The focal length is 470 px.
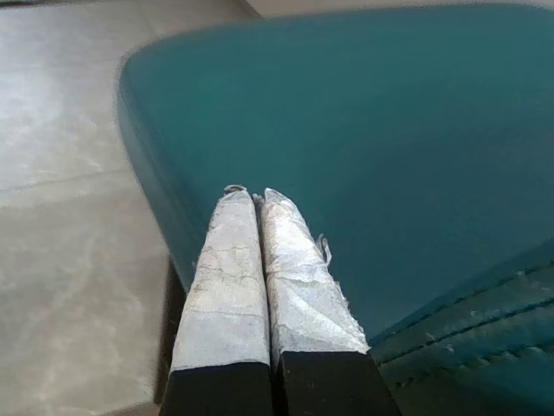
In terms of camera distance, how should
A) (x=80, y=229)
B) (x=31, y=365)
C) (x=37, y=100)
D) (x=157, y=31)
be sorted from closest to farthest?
(x=31, y=365) < (x=80, y=229) < (x=37, y=100) < (x=157, y=31)

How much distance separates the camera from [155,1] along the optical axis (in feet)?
6.07

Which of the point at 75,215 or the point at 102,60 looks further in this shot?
the point at 102,60

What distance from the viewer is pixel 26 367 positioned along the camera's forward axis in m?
0.73

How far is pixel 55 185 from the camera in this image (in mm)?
1049

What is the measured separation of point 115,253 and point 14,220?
0.25m

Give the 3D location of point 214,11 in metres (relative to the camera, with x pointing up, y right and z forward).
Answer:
(0.772, -0.252, 1.859)

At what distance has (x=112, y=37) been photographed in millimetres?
1606

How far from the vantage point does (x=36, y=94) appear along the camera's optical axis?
1.30 m

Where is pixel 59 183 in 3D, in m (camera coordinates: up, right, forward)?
(0.059, -0.515, 1.059)

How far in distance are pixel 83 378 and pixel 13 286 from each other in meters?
0.25

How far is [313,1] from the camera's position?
131.7 cm

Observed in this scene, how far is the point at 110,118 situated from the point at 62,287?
1.897 feet

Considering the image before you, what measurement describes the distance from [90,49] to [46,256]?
35.34 inches

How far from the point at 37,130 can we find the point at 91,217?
0.38m

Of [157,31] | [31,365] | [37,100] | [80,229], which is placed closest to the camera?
[31,365]

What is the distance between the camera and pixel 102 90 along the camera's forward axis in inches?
53.47

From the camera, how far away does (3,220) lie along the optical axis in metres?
0.95

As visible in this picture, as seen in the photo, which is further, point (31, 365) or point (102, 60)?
point (102, 60)

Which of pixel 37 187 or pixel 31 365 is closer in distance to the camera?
pixel 31 365

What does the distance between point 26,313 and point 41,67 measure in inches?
36.45

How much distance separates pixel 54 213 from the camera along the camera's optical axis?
3.245ft

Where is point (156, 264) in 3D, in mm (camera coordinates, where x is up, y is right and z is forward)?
(-116, -248, 934)
